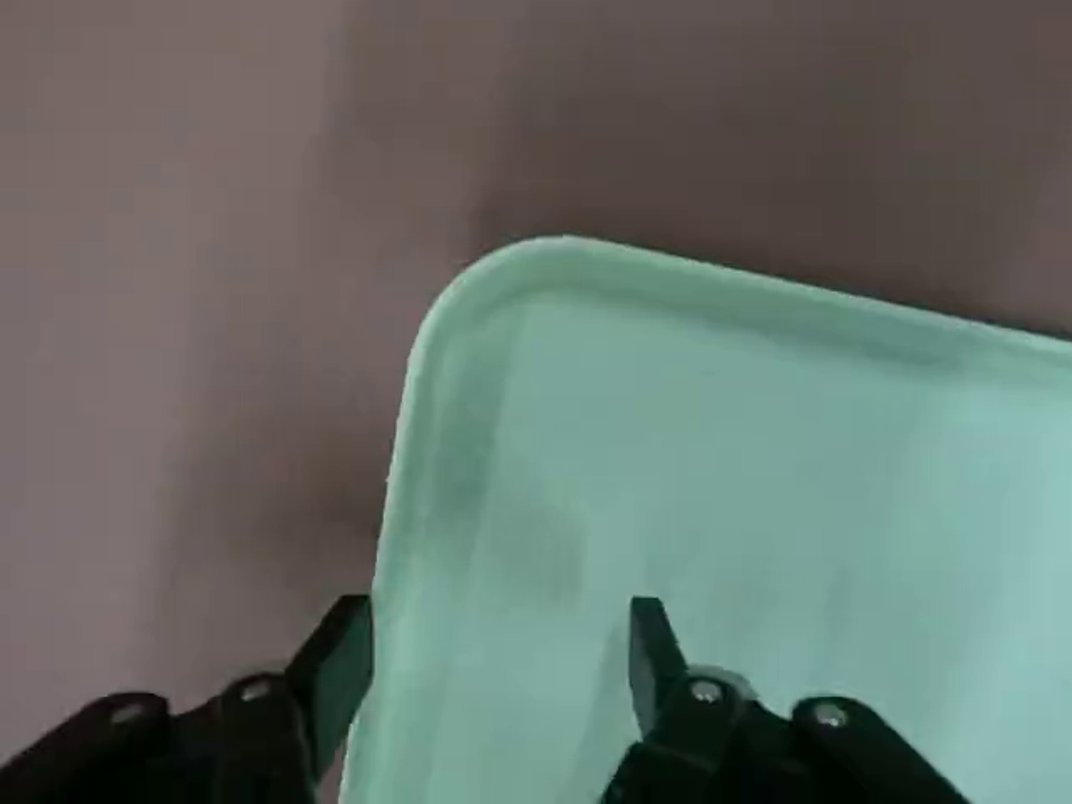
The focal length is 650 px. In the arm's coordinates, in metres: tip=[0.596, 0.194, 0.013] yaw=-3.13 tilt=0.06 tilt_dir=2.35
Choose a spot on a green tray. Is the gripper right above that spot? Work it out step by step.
Green tray: pixel (831, 473)
Spot straight below the gripper: (506, 596)
Gap right in the picture ≈ 0.083 m
Gap up in the picture ≈ 0.032 m
Picture right, in the arm's axes = (cos(yaw), sin(yaw)) = (cos(-3.13), sin(-3.13)) = (-1.000, -0.012)
Picture up, in the arm's axes = (-sin(yaw), cos(yaw)) = (0.012, -1.000)
Move = gap right × picture right + gap up × picture up = 0.083 × (-1.000, -0.012) + 0.032 × (0.012, -1.000) = (-0.083, -0.033) m
New position = tip + move = (0.596, 0.194) + (-0.083, -0.033) = (0.513, 0.161) m
Distance to move = √((-0.083)² + (-0.033)²) = 0.089 m
Lined up (within 0.02 m)? 0.089 ≥ 0.02, so no
